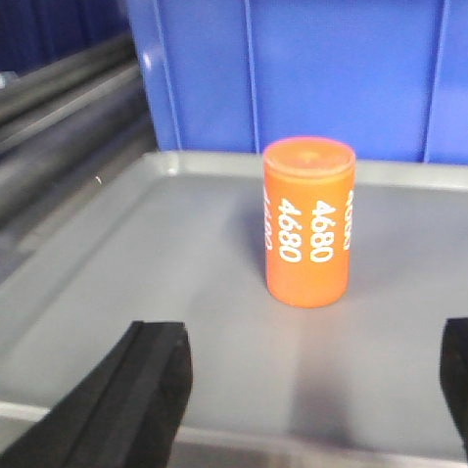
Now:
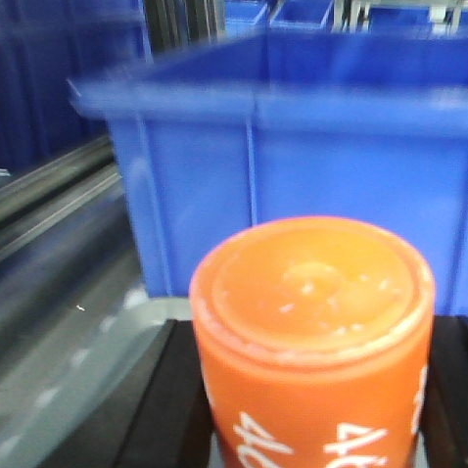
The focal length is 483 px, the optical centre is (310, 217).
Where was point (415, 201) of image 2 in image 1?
[392, 51]
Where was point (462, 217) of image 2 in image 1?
[432, 66]
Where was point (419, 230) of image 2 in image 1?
[396, 80]
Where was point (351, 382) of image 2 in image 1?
moved
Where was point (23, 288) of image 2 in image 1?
[51, 147]
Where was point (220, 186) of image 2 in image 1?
[222, 43]
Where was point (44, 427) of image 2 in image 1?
[86, 231]
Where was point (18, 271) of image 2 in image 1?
[44, 137]
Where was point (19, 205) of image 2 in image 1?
[34, 97]
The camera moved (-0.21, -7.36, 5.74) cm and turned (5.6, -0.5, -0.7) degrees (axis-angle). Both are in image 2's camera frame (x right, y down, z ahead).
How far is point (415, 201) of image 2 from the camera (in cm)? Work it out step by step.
Same point in image 1: (392, 51)
Lens distortion: small
Corrected for the turn = (392, 51) rotated by (-5.6, 0.5, 0.7) degrees = (396, 103)
Shift in y = 103 - 201 = -98 px
Pixels from centre = 103 - 217 = -114 px
Depth = (focal length * move down - pixels from centre * move ahead) / shift = (483 * (-7.36) - (-114) * 5.74) / (-98) = (-3554.88 - (-654.36)) / (-98) = -2900.52 / (-98) = 29.6 cm
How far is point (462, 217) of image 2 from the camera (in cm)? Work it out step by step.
Same point in image 1: (432, 66)
Lens distortion: small
Corrected for the turn = (432, 66) rotated by (-5.6, 0.5, 0.7) degrees = (435, 118)
Shift in y = 118 - 217 = -99 px
Pixels from centre = 118 - 217 = -99 px
Depth = (focal length * move down - pixels from centre * move ahead) / shift = (483 * (-7.36) - (-99) * 5.74) / (-99) = (-3554.88 - (-568.26)) / (-99) = -2986.62 / (-99) = 30.2 cm
